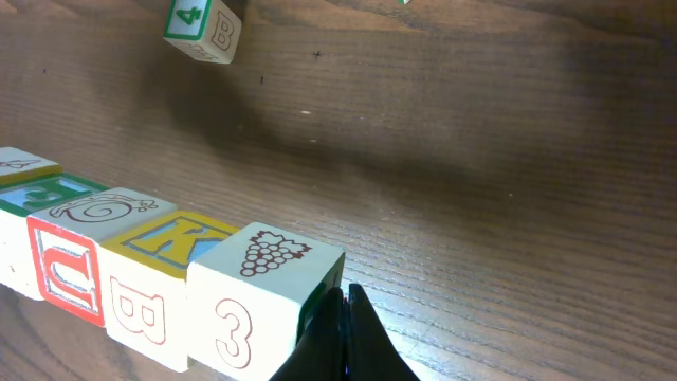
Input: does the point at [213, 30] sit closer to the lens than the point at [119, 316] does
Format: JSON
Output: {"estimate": false}
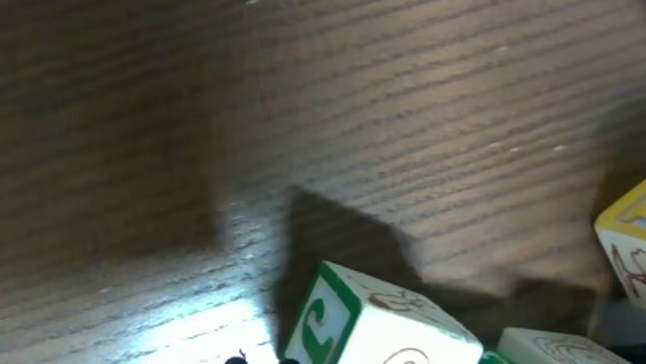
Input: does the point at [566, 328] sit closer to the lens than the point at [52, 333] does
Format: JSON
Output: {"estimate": false}
